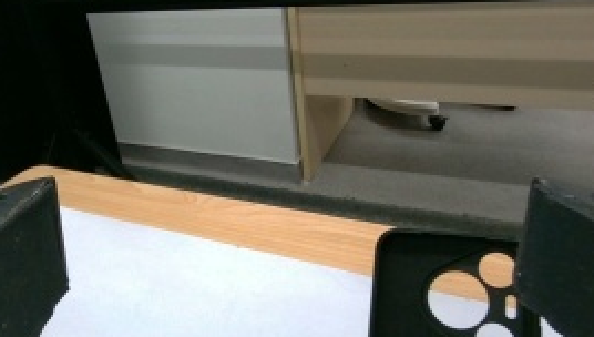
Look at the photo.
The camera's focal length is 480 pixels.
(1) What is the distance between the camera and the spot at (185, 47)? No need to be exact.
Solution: Somewhere near 63 in.
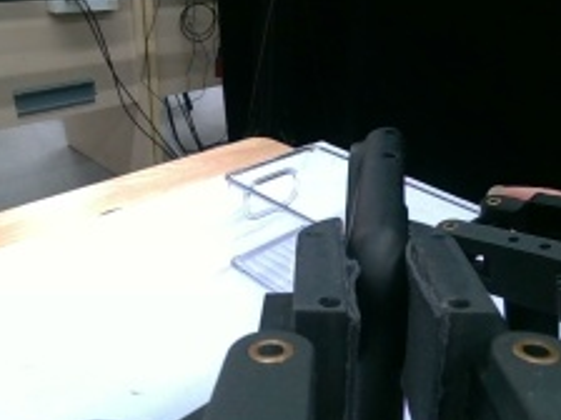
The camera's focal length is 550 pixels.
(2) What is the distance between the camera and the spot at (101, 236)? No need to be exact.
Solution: Somewhere near 18 in.
